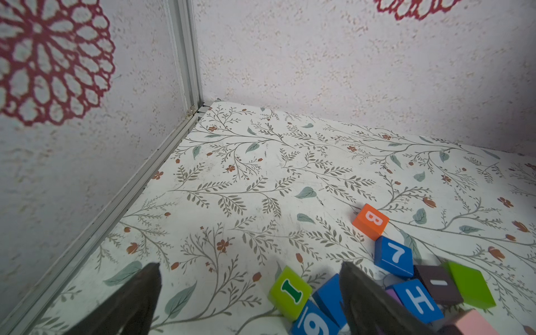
wrist cam says up or down from the gripper axis for the block at (289,294)? Format: JSON
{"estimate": "down"}

How far in the gripper's pointing direction does the block at (289,294) lie beyond the fingertips in mm? Format: JSON
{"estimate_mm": 36}

How far left or right should I steer the arm to line up with the block at (289,294) in mm? Format: JSON Positive means right.
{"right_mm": 30}

